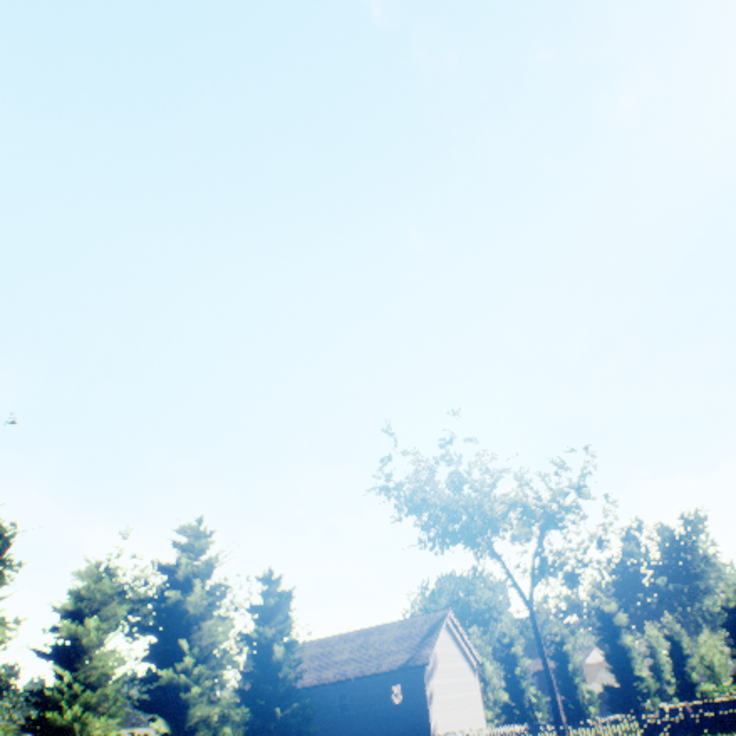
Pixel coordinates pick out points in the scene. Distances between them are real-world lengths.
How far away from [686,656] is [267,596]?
127ft

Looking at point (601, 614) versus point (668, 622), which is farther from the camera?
point (601, 614)

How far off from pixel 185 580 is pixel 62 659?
6987mm

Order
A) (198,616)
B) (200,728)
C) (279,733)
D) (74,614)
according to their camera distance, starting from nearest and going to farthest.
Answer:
(74,614) < (200,728) < (198,616) < (279,733)

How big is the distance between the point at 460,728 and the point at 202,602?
25908mm

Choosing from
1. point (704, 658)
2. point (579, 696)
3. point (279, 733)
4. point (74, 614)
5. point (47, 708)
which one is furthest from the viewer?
point (704, 658)

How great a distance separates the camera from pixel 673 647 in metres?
43.8

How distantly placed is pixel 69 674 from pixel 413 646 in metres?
27.4

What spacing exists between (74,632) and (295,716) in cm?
1461

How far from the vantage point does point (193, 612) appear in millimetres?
26093

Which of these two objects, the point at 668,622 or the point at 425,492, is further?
the point at 668,622

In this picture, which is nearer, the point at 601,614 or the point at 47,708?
the point at 47,708

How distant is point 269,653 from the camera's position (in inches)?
1234

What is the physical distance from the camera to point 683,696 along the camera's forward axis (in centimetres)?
4167

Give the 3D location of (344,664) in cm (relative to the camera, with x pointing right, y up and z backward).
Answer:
(-182, -2534, -4307)

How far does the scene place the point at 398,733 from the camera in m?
36.9

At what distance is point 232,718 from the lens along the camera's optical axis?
24415mm

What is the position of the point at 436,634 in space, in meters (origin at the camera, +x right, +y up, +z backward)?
(5.73, -21.93, -40.89)

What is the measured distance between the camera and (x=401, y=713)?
123ft

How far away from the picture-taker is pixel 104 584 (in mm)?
22927

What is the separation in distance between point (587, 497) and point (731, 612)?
1921cm

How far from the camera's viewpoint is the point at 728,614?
4330 cm

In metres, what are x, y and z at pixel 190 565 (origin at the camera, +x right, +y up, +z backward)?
(-8.83, -10.30, -27.51)
